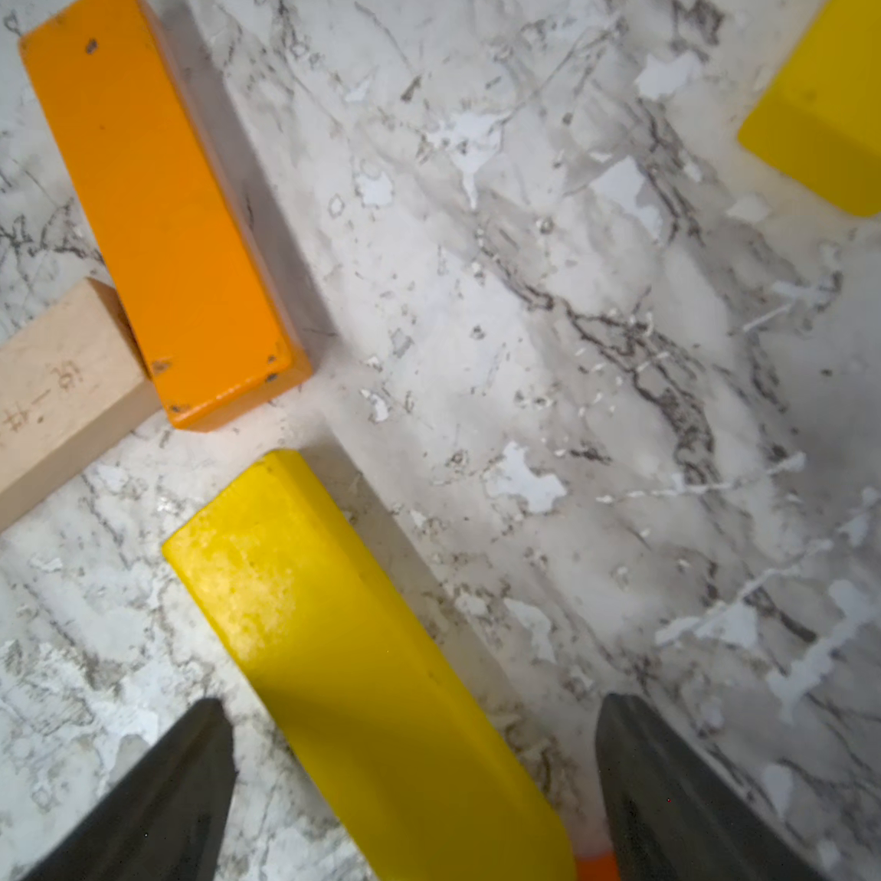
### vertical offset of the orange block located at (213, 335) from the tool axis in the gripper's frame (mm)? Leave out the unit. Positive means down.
-60

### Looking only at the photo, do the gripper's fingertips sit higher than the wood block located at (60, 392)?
no

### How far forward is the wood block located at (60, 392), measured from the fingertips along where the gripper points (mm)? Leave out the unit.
34

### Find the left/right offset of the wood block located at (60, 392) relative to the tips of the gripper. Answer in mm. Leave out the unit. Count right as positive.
-71

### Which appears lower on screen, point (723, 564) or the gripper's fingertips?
the gripper's fingertips

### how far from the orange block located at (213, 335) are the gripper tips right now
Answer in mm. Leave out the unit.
79

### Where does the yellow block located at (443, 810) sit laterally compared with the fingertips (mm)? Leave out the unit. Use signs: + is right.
7

